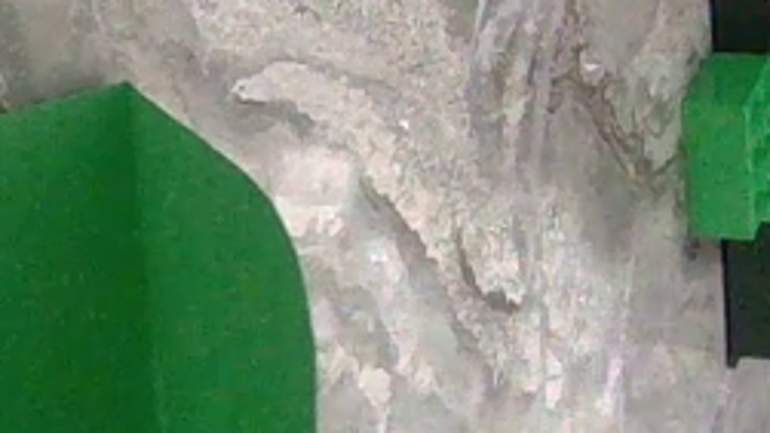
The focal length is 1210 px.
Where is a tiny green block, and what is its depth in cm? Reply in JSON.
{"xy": [734, 130], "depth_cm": 35.4}
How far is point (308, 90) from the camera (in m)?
0.186
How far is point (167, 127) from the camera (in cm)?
13.4
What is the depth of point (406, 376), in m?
0.228
